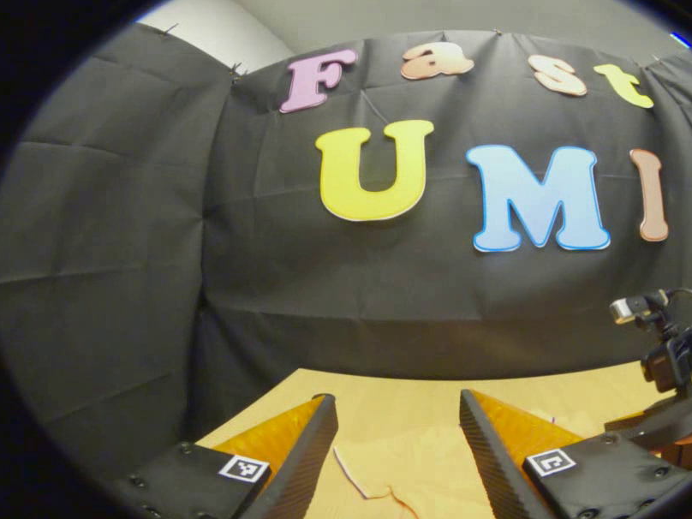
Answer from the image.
**Distance of the spot at pixel x=602, y=140 from the lens?**
0.457 metres

**Estimate depth: the spot at pixel x=192, y=271.**
0.907 metres

**The spot at pixel x=274, y=396 is how far from the camera?**
0.582 metres

